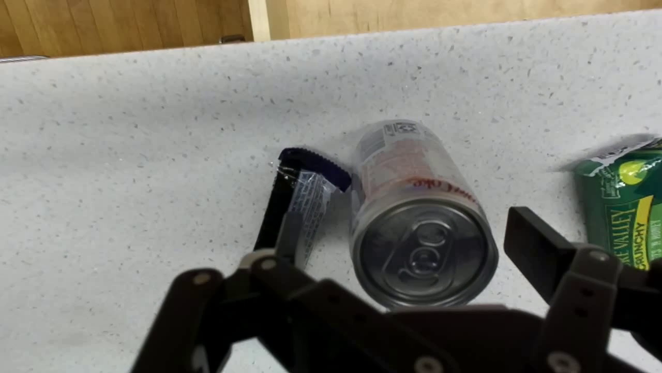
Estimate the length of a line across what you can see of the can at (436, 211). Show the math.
Physical span ≈ 5.0 cm
Edges: (352, 216), (483, 209)
Span in the image = √((483 − 352)² + (216 − 209)²) = 131 px
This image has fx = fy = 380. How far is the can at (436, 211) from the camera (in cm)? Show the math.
Distance = focal length × physical span / span in the image = 380 × 5.0 / 131 = 14.5 cm
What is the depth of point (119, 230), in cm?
26.7
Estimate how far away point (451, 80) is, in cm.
21.9
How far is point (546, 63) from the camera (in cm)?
21.4
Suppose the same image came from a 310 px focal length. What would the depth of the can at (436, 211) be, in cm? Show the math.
Distance = focal length × physical span / span in the image = 310 × 5.0 / 131 = 11.8 cm
